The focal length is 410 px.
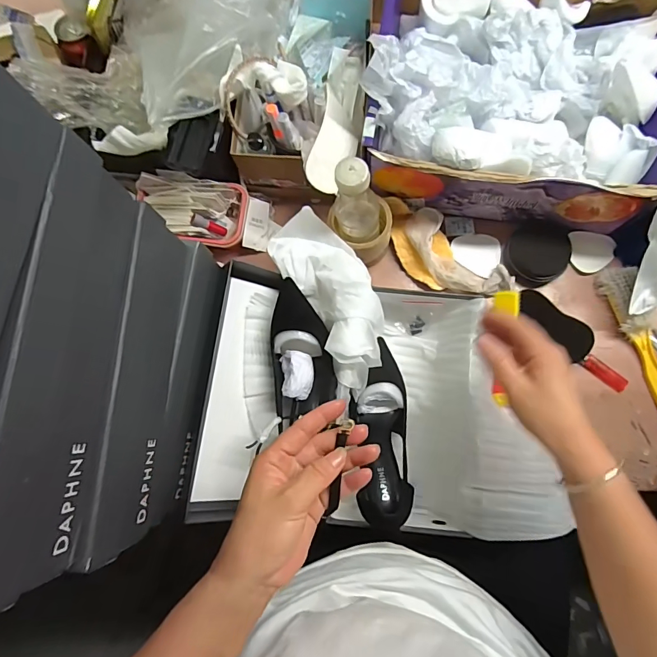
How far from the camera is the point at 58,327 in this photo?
0.290 metres

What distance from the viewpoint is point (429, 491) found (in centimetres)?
53.2

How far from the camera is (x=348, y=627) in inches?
12.44

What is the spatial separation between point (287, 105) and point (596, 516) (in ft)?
1.853

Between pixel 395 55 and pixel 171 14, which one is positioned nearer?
pixel 395 55

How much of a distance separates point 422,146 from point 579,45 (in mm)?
323

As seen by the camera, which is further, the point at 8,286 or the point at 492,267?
the point at 492,267

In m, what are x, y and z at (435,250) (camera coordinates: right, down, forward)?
(0.167, -0.120, 0.614)

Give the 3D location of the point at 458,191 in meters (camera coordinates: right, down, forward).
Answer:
(0.186, -0.192, 0.555)

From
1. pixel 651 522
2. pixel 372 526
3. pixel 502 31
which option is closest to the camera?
pixel 651 522

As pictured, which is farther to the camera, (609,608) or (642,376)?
(642,376)

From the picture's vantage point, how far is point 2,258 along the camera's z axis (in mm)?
255

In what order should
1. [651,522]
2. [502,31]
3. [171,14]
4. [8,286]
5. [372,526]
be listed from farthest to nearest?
[171,14] > [502,31] > [372,526] > [651,522] > [8,286]

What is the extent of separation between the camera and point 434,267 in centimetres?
60.1

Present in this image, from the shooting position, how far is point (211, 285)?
1.664 feet

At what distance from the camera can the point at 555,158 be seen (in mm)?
492

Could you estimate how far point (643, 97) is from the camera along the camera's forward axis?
513mm

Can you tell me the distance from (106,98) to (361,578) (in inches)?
26.21

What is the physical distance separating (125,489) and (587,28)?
822 mm

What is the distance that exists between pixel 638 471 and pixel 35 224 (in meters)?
0.720

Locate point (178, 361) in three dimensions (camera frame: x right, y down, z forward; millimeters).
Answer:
(-156, 34, 453)

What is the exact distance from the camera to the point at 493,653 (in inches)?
13.24

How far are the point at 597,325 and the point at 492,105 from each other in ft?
1.161
